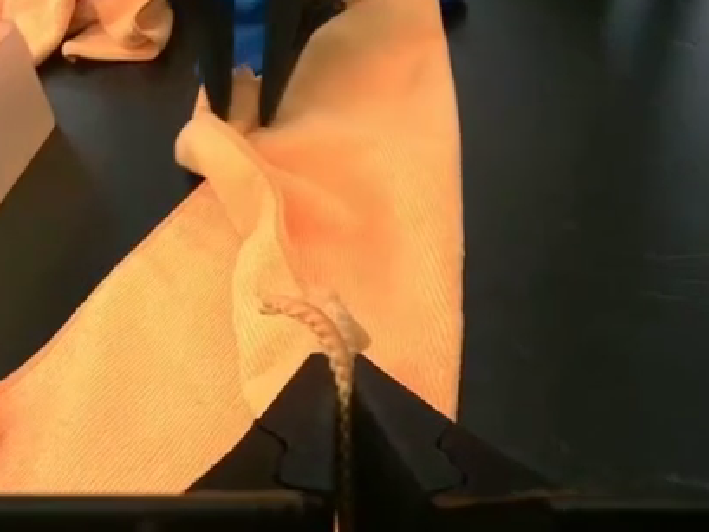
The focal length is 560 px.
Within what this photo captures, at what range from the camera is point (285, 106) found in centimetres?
31.7

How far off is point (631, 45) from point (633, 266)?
168mm

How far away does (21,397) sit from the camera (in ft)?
0.712

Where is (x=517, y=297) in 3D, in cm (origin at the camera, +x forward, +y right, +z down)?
(23.7, 6.5, 1.3)

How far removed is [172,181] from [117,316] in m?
0.102

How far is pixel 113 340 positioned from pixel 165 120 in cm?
17.8

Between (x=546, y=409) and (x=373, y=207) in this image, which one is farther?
(x=373, y=207)

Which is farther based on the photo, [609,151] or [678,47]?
[678,47]

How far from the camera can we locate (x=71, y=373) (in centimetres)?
22.2

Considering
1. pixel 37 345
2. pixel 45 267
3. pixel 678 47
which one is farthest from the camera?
pixel 678 47

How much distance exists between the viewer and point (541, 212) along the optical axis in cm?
26.6

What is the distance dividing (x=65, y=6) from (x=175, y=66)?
0.118 metres

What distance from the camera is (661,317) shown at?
224mm

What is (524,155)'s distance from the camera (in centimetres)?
29.3

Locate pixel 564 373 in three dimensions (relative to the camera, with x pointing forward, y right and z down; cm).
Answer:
(21.3, 7.5, 3.9)

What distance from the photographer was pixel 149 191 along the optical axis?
309 mm

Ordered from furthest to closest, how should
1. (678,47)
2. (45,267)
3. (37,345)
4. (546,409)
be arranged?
(678,47) > (45,267) > (37,345) > (546,409)

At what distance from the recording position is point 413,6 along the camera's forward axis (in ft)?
1.155

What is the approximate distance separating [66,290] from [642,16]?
36.7 centimetres

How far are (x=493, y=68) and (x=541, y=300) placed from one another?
0.171 m

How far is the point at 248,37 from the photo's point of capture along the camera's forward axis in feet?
1.286

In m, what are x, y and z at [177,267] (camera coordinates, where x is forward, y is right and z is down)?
(0.255, -0.083, 0.001)
